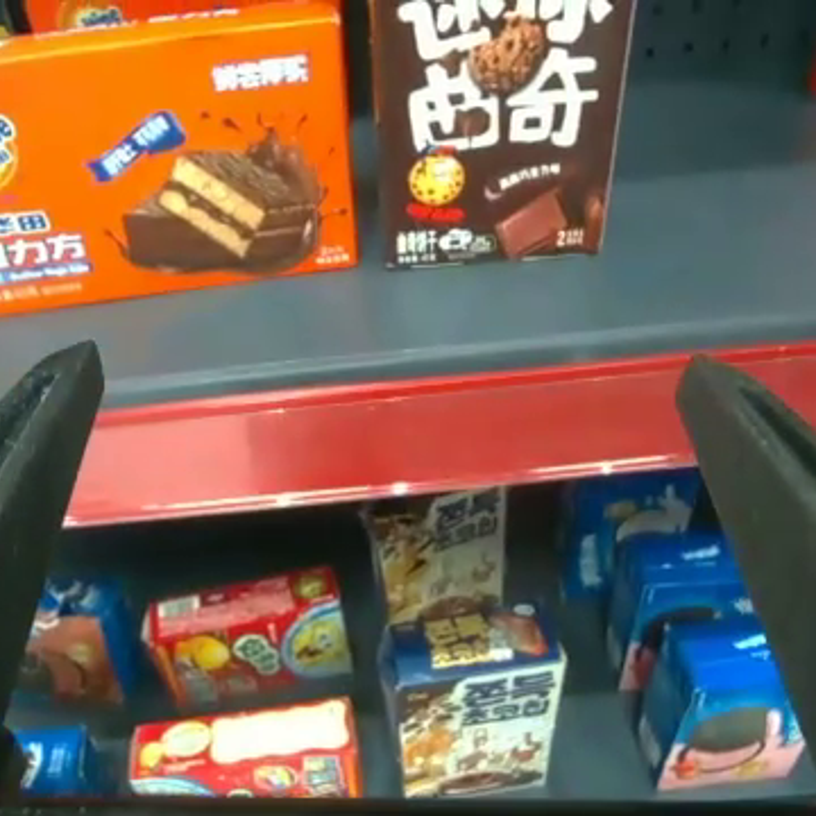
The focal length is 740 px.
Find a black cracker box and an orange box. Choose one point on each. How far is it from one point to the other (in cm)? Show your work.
Black cracker box: pixel (499, 69), depth ≈ 26.5 cm
Orange box: pixel (116, 159), depth ≈ 27.8 cm
Gap across the image ≈ 14.4 cm
Depth gap = 27.8 − 26.5 = 1.3 cm
Total distance = √(gap across the image² + depth gap²) = √(14.4² + 1.3²) = 14.5 cm
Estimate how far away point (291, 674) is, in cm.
60.8
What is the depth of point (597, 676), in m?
0.603
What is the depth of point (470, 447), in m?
0.262
